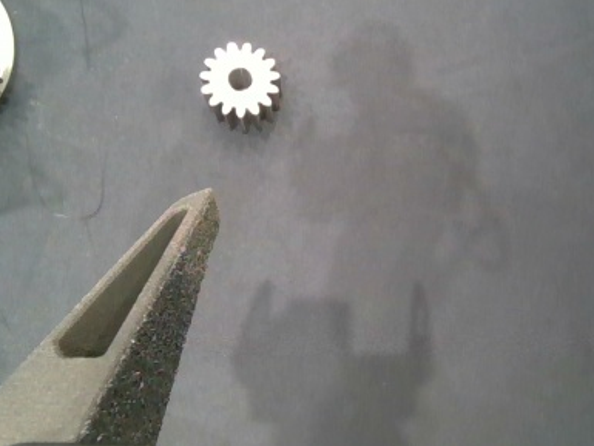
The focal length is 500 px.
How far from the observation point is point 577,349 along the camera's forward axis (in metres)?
0.336

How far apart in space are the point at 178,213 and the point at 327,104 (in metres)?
0.262

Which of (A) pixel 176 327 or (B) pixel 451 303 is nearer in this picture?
(A) pixel 176 327

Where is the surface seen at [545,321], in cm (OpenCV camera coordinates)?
(17.8, 7.1, 33.9)

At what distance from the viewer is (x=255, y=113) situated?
328mm

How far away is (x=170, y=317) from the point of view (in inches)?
3.96

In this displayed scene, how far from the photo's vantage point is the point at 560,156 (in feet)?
1.157

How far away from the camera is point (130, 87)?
36.2 cm

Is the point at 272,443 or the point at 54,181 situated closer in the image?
the point at 272,443

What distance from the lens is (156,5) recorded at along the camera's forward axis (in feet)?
1.211

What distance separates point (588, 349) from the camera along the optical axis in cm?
33.6

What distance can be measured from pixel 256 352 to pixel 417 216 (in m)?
0.144

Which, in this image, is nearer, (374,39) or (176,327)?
(176,327)

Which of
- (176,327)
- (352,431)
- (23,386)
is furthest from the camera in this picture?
(352,431)

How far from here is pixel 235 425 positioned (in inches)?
13.15

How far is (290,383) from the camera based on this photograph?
1.104 feet

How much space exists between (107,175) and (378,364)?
0.731 ft

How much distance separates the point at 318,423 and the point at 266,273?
0.347 feet

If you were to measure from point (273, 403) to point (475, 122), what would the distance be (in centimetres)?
24.4

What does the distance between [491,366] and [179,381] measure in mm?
211

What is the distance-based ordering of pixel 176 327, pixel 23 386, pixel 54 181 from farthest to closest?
pixel 54 181, pixel 176 327, pixel 23 386

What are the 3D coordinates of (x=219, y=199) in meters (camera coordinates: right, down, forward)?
(-0.051, -0.016, 0.352)

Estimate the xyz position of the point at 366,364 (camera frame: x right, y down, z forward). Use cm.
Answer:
(4.8, 9.7, 33.7)
